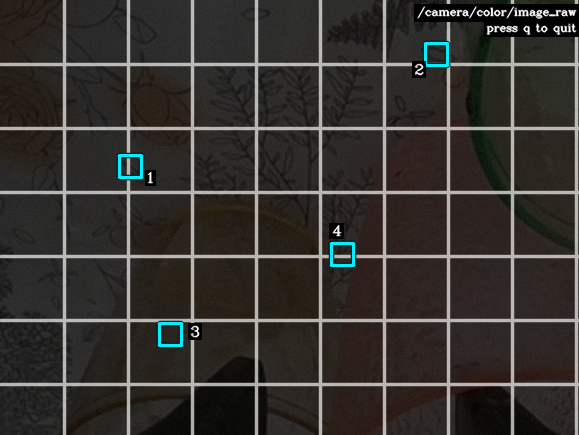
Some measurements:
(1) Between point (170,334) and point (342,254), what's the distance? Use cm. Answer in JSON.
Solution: {"estimate_cm": 7.7}
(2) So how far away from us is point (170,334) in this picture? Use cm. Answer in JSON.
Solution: {"estimate_cm": 18.1}
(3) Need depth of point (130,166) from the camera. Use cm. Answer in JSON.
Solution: {"estimate_cm": 22.5}
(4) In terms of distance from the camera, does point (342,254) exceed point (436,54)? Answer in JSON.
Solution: {"estimate": true}
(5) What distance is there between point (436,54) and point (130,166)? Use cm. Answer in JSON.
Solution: {"estimate_cm": 9.0}
